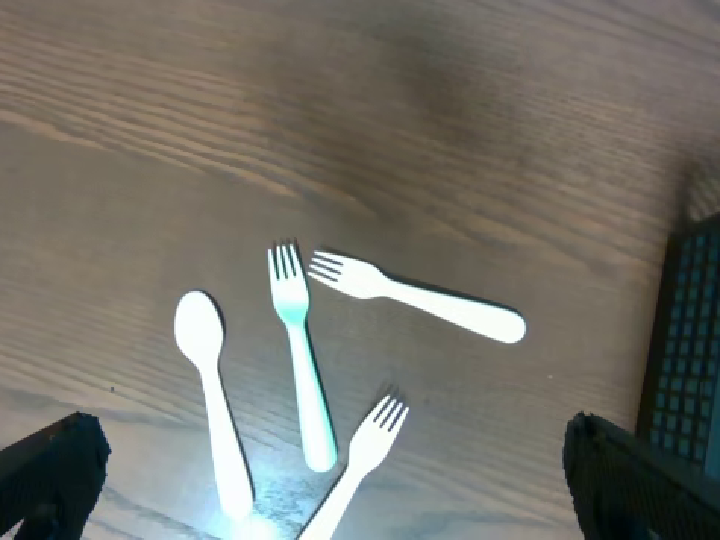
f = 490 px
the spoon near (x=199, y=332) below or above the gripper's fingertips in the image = Above
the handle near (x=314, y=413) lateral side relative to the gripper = Left
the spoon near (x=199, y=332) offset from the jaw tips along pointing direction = 9.0 inches
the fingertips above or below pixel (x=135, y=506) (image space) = Above
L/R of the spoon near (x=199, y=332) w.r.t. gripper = Left
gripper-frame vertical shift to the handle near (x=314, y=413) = Down: 6.7 inches
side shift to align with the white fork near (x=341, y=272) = Right: 0.3 inches
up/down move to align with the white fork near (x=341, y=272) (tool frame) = Down: 3.6 inches
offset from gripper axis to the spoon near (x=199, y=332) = Left: 3.7 inches; down: 5.0 inches
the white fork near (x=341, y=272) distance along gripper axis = 10.0 inches
